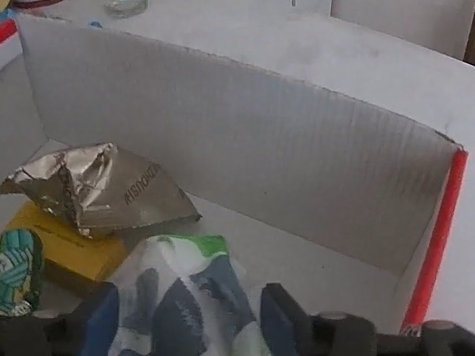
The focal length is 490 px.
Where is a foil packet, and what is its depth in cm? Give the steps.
Pixel: (102, 190)
Edges: (87, 146), (105, 235)
Size in pixels = sqrt((105 - 87)^2 + (235 - 146)^2) = 91 px
True size: about 4.9 cm
Distance = focal length * true size / size in pixels = 490 * 4.9 / 91 = 26.4 cm
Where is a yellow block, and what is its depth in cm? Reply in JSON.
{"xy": [76, 261], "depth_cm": 25.5}
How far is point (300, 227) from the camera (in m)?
0.286
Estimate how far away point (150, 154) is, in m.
0.315
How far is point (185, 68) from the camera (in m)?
0.255
